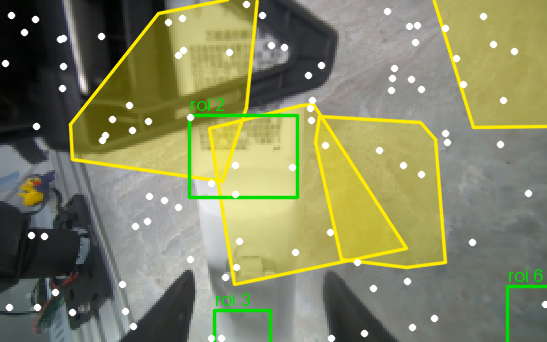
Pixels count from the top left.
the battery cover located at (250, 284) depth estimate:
9.2 cm.
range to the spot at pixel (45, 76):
4.8 cm.
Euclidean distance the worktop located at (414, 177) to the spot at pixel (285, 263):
16.7 cm.
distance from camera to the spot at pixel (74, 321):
26.4 cm.
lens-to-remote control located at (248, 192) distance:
8.2 cm.
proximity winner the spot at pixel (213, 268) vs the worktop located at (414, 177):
The spot at pixel (213, 268).
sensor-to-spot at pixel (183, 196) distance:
27.5 cm.
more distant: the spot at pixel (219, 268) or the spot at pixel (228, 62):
The spot at pixel (219, 268).
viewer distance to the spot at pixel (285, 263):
9.3 cm.
